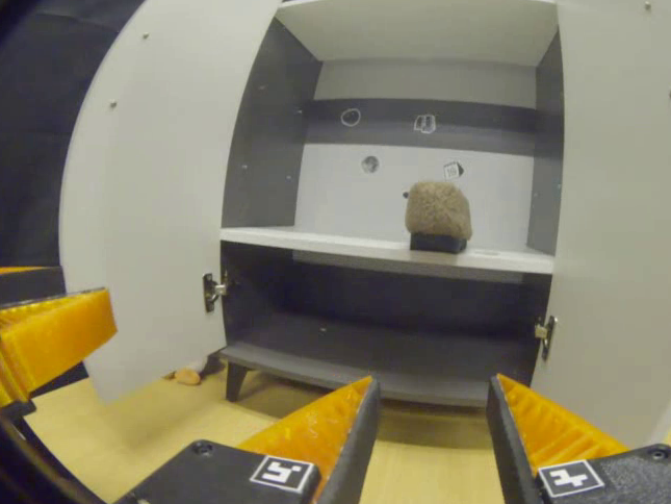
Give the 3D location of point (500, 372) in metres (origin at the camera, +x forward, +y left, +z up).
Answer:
(0.397, -0.220, -0.196)

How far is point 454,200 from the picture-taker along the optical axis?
0.32m

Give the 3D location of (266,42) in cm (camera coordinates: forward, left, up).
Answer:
(46.1, 15.3, 39.7)

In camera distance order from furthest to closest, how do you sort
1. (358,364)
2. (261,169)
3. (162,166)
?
(261,169) → (358,364) → (162,166)

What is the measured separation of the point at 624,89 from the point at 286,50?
57.8 centimetres

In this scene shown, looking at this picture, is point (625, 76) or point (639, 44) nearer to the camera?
point (639, 44)

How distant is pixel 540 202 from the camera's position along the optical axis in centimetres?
46.8

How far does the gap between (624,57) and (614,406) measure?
0.31m

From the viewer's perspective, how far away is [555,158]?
0.39m

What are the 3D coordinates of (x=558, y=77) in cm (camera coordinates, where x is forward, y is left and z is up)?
(35.5, -31.2, 31.0)

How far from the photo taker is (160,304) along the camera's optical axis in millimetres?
370

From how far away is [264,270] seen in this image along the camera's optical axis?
60.9 centimetres

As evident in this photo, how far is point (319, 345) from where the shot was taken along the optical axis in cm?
51.7

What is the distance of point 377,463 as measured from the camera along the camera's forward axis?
0.36m

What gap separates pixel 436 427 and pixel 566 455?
45.5 centimetres

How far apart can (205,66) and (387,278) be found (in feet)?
1.71

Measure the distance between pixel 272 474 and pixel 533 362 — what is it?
0.47 metres

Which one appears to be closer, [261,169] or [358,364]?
[358,364]

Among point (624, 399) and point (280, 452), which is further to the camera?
point (624, 399)

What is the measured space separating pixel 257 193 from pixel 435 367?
1.409 feet

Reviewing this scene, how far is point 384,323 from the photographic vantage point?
2.041 feet

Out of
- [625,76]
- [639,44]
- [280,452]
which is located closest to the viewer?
[280,452]

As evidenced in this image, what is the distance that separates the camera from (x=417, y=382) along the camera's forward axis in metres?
0.39
